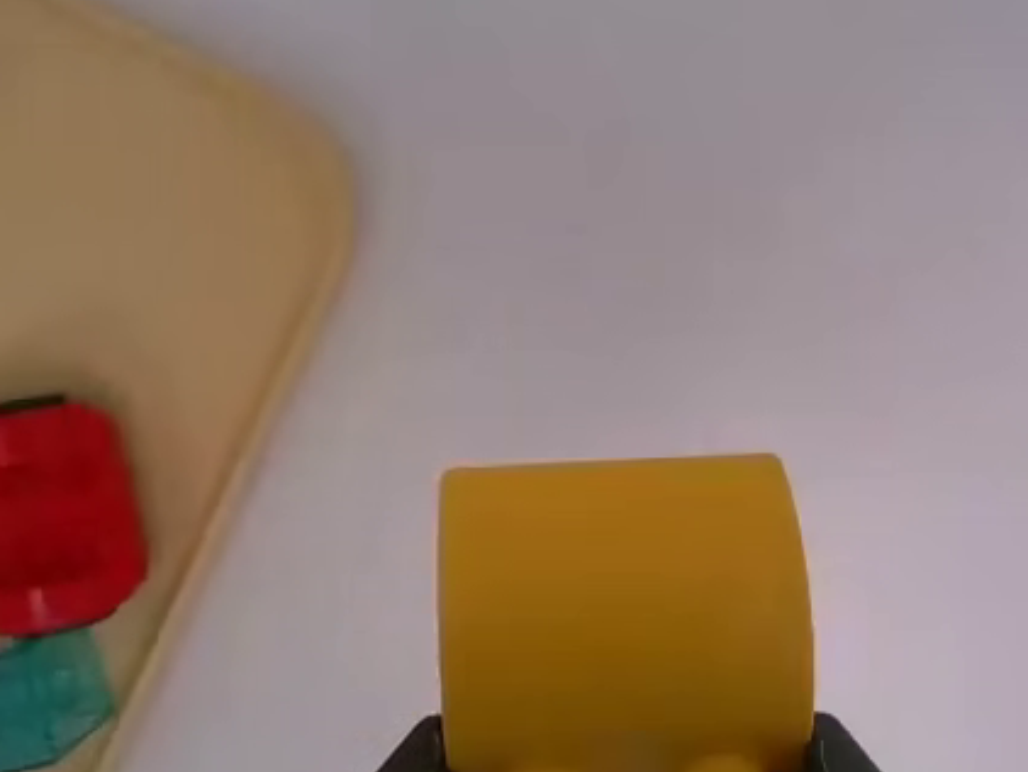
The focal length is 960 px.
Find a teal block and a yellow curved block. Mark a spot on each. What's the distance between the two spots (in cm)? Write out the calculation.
Teal block: at (37, 697), depth ≈ 25.3 cm
Yellow curved block: at (627, 639), depth ≈ 8.3 cm
Offset in the image plane ≈ 16.4 cm
Depth offset = 25.3 - 8.3 = 17.0 cm
Straight-line distance = √(offset in the image plane² + depth offset²) = √(16.4² + 17.0²) = 23.6 cm
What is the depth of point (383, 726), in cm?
27.7
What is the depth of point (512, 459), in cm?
26.7
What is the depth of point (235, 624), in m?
0.273
